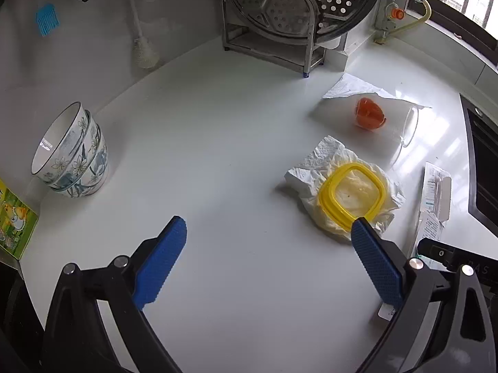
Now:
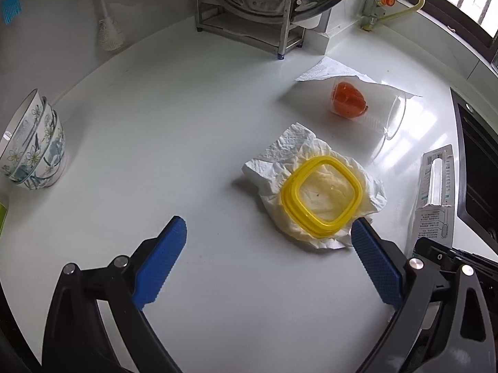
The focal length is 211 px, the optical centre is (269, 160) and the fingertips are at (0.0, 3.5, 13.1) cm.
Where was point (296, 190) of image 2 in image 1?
[332, 192]
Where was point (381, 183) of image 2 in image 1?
[400, 185]
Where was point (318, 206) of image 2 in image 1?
[349, 205]
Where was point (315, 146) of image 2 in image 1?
[345, 155]
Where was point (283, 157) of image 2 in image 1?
[318, 165]
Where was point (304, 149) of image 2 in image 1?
[336, 157]
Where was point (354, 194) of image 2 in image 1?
[379, 194]
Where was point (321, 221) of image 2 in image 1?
[353, 217]
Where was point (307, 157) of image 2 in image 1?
[338, 164]
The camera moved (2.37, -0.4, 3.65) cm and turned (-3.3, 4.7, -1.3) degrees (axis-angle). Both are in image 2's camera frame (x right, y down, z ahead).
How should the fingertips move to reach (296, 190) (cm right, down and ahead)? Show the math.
Same point in image 1: (332, 192)
Lens distortion: too large to triangulate
Estimated depth ≈ 17.9 cm
Right of the camera = (x - centre x) × depth / focal length = (296 - 269) × 17.9 / 211 = 2.3 cm
Down from the camera = (y - centre y) × depth / focal length = (190 - 160) × 17.9 / 211 = 2.5 cm
Offset = (right, down, depth) - fingertips = (2.3, 2.5, 17.9) - (0.0, 3.5, 13.1) = (2.3, -1.0, 4.8) cm
Between the fingers? no
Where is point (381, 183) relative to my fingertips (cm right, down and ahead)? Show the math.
Same point in image 1: (400, 185)
Lens distortion: too large to triangulate
Estimated depth ≈ 20.7 cm
Right of the camera ≈ 12.2 cm
Down from the camera ≈ 2.6 cm
Offset = (right, down, depth) - fingertips = (12.2, 2.6, 20.7) - (0.0, 3.5, 13.1) = (12.2, -0.9, 7.6) cm
Between the fingers? no
